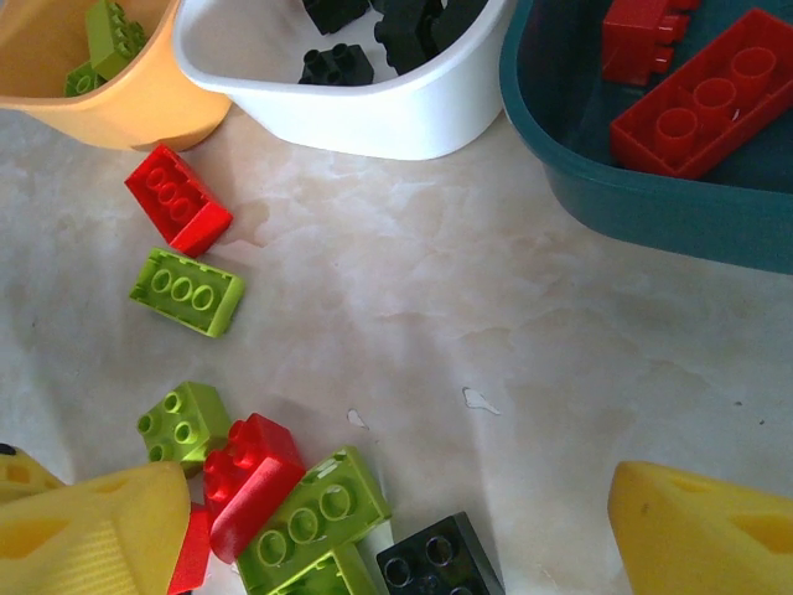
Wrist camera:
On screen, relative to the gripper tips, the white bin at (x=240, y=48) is higher.
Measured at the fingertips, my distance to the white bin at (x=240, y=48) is 25.1 cm.
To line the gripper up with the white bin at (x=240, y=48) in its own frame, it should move 8.2 cm to the left and 8.2 cm up.
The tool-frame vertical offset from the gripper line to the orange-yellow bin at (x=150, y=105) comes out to 5.5 cm up.
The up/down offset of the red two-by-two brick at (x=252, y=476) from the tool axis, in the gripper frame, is 6.5 cm down.
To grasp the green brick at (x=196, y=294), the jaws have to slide left.
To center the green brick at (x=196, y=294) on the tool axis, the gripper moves 10.1 cm to the left and 3.0 cm down.
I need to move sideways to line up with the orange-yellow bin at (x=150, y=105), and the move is 12.8 cm to the left.
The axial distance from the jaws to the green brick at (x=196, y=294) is 15.3 cm.
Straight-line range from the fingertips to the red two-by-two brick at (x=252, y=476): 10.7 cm.
